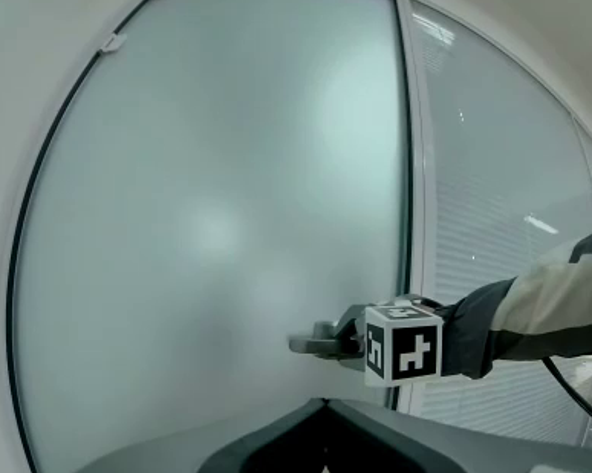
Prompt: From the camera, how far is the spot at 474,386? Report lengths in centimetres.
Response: 36.1

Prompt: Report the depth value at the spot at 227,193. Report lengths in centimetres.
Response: 41.7

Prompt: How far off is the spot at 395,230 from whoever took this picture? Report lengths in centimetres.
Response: 43.1

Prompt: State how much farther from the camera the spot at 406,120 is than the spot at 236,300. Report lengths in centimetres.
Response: 14.8

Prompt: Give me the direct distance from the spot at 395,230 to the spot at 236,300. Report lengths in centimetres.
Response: 32.2

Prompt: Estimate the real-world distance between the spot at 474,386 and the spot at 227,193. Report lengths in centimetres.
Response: 67.3

